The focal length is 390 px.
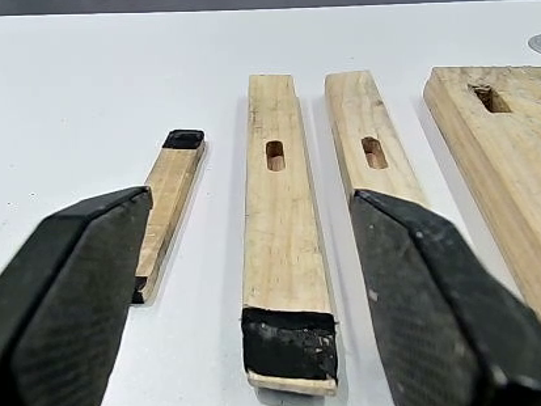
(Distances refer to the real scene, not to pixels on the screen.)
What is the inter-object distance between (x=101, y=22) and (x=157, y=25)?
0.078 m

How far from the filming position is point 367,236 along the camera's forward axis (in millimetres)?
88

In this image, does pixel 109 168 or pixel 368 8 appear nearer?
pixel 109 168

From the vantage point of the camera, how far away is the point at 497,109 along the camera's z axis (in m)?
0.267

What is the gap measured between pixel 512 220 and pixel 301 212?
0.330ft

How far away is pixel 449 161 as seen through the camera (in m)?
0.256

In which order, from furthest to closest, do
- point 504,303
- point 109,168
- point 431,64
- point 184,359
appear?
1. point 431,64
2. point 109,168
3. point 184,359
4. point 504,303

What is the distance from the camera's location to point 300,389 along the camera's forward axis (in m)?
0.142

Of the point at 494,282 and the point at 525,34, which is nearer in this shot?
the point at 494,282

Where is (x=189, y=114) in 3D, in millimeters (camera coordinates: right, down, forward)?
(-65, -71, 312)

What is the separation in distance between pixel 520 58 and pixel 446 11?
0.125m

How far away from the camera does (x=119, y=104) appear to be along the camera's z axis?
33.0cm

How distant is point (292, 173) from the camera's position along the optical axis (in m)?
0.224

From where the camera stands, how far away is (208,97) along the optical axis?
332mm

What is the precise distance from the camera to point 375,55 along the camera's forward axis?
0.373 meters

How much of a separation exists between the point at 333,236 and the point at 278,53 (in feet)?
0.786

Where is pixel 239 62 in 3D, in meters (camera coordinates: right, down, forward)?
(-0.031, -0.137, 0.378)

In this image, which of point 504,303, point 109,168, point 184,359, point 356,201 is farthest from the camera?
point 109,168

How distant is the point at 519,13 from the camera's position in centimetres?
42.9

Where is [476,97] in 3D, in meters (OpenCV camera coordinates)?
(0.137, -0.070, 0.264)

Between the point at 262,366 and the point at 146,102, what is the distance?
0.837 ft

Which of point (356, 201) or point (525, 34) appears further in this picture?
point (525, 34)

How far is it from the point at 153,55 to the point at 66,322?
0.387 meters
